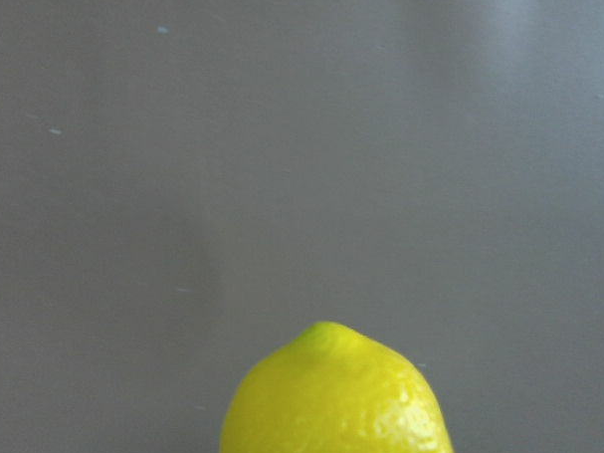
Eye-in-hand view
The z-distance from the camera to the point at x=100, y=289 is 210 mm.
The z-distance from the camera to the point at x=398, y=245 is 244 mm.
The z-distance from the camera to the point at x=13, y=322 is 202 mm.
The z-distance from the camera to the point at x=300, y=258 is 232 mm.
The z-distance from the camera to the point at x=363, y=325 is 240 mm.
